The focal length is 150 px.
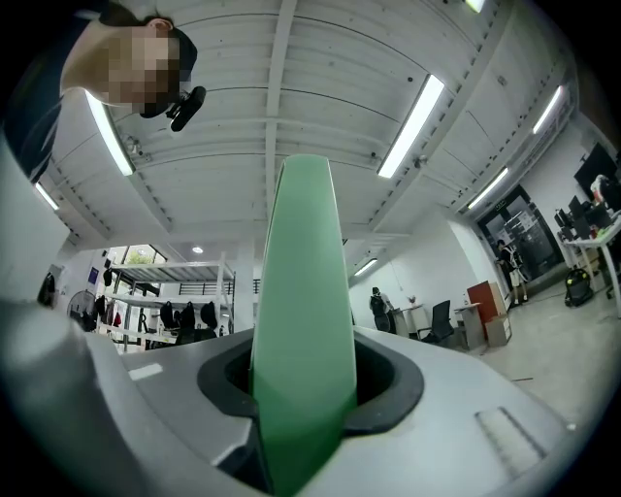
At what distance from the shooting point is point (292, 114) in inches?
45.91

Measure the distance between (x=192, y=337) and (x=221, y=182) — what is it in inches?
71.74

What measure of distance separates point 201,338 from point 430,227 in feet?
13.062

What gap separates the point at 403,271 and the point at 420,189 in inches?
77.48

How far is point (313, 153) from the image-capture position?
1577 millimetres

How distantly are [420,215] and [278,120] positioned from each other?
128.57 inches

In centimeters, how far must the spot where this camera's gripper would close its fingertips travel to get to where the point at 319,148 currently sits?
189.6

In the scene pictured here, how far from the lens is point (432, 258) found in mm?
2527

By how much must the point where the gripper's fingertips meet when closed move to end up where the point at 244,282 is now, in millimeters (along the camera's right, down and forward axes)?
(-944, 409, 1876)

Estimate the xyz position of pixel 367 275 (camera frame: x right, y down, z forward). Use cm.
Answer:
(186.0, 80.0, 460.5)

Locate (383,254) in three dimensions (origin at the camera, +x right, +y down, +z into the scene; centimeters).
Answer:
(209.7, 11.6, 395.4)

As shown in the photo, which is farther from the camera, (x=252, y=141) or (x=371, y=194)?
(x=371, y=194)

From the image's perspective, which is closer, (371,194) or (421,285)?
(371,194)

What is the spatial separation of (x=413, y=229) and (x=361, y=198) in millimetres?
1721

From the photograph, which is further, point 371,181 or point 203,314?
point 371,181

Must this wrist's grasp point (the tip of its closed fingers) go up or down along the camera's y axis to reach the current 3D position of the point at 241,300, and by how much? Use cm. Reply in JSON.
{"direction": "down", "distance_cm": 62.2}

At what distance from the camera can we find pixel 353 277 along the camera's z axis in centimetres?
515.6

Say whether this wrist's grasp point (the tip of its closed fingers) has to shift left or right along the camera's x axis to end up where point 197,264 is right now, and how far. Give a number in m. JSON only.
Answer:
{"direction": "left", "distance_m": 1.294}

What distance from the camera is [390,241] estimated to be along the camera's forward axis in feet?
11.989

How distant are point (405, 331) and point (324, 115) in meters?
4.177

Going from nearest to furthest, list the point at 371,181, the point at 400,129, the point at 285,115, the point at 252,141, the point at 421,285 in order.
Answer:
the point at 400,129
the point at 285,115
the point at 252,141
the point at 371,181
the point at 421,285

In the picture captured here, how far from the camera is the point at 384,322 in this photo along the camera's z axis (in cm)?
252.1

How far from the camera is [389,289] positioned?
3668 millimetres

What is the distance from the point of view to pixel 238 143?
1.313m

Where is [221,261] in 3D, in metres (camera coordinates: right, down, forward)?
(-1.016, 0.124, 1.539)

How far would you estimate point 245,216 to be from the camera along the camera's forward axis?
2.334 metres

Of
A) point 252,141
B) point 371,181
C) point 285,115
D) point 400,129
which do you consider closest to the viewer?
point 400,129
